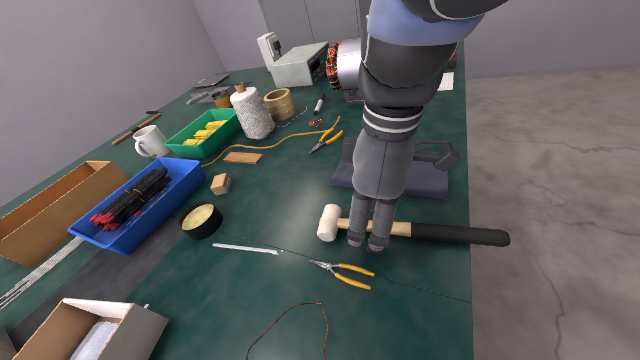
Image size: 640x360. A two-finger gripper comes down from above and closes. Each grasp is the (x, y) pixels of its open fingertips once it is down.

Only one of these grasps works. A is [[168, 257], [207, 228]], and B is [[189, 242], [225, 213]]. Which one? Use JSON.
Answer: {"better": "B", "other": "slips"}

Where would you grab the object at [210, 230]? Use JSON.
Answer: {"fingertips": [[190, 242], [225, 214]]}

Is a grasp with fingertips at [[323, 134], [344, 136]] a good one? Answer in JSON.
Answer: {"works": true}

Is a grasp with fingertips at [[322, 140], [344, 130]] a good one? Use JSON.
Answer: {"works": false, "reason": "slips"}

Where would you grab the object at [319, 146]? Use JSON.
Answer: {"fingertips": [[320, 134], [339, 143]]}

